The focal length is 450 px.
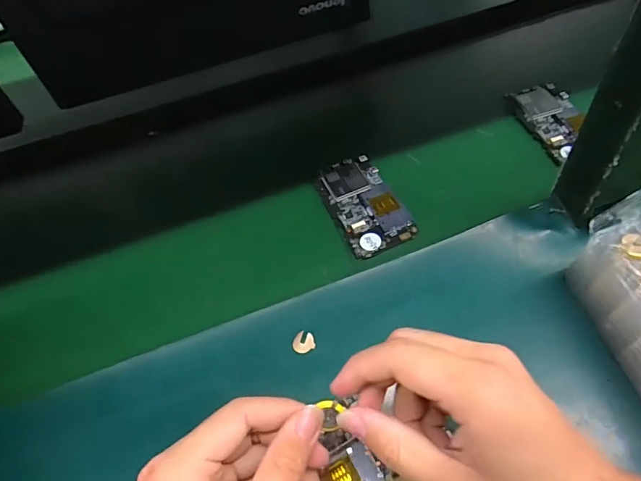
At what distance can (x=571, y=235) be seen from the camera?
380mm

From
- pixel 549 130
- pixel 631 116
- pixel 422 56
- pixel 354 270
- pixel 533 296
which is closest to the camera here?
pixel 631 116

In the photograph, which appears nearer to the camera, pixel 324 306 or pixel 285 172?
pixel 324 306

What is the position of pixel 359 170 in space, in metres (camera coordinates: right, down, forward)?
(0.042, -0.075, 0.475)

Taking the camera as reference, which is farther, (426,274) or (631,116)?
(426,274)

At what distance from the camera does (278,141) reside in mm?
694

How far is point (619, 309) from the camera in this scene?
30.5cm

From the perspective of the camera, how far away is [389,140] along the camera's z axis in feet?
2.415

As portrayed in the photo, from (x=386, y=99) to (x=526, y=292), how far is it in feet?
1.425

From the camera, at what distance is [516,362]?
20.9cm

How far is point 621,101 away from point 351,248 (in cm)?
24.4

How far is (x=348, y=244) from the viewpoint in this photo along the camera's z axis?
1.404 feet

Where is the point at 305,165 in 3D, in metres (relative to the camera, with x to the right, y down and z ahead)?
(-0.024, -0.121, 0.723)

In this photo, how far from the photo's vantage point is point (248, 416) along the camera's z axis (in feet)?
0.788

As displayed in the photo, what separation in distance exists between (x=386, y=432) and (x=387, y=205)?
0.853ft

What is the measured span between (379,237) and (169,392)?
223mm

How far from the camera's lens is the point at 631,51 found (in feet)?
0.889

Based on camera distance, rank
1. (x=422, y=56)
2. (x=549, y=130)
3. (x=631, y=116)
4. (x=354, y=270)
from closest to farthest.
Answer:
1. (x=631, y=116)
2. (x=354, y=270)
3. (x=549, y=130)
4. (x=422, y=56)

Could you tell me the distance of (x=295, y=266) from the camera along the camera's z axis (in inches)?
16.92

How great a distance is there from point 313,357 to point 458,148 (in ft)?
0.946

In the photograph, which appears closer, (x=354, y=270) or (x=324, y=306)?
(x=324, y=306)

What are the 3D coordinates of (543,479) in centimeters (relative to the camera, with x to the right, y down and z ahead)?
(9.4, 10.1, 18.1)

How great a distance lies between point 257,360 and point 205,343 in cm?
4.7
